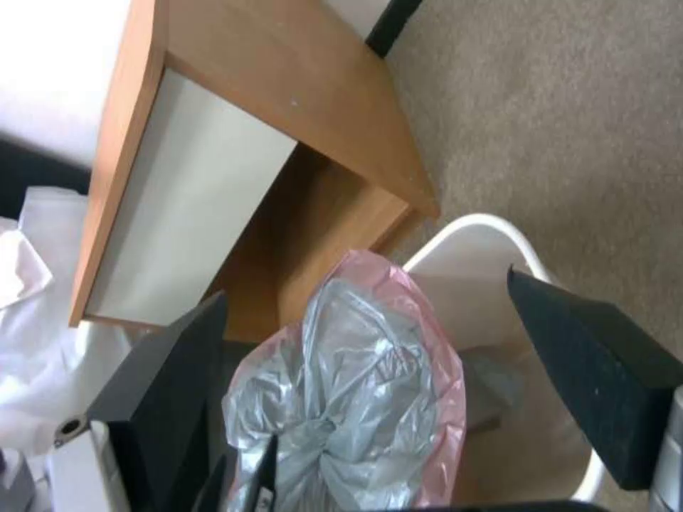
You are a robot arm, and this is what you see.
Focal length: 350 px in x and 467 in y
Need to know the nearer one: pixel column 278, row 63 or pixel column 476, row 301.
pixel column 476, row 301

In this picture, how far from the camera is pixel column 659, row 135, in mm? Roughly is fine.
394

Distance of pixel column 439, row 131 from the lens, in mm? Roughly is fine.
621

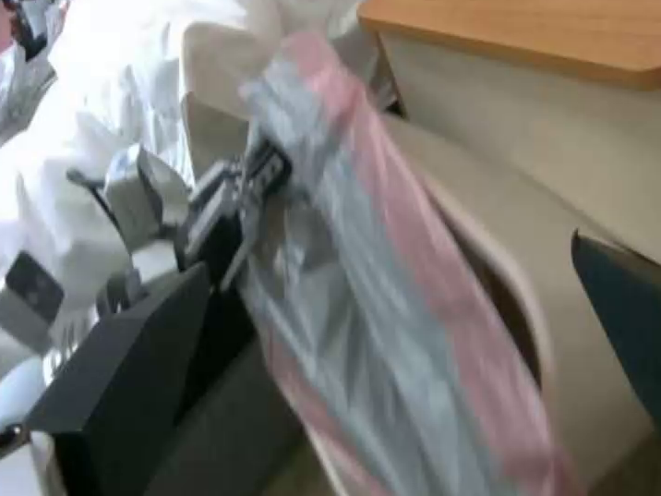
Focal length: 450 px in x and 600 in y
Need to know the nearer one: pixel column 400, row 68 or pixel column 223, row 377.
pixel column 400, row 68

In this picture, how far from the camera is pixel column 60, row 188, in mm? Roughly is fine.
549

Distance of pixel column 86, row 204 from the lens, in mm? Roughly is fine.
543

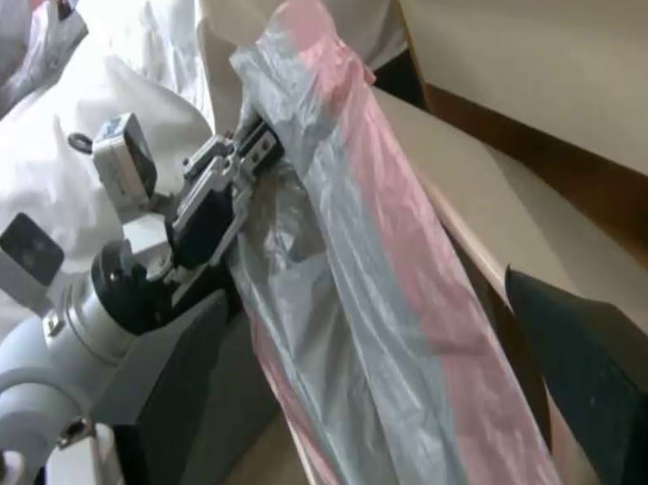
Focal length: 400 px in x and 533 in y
Need to know the nearer one: pixel column 637, row 50 or pixel column 640, row 245.
pixel column 637, row 50

In this picture, how far from the camera is pixel column 490, row 51, in mm? Roughly is fine.
423

Distance of pixel column 430, row 22 from the lens, in mm? Roughly is fine.
491

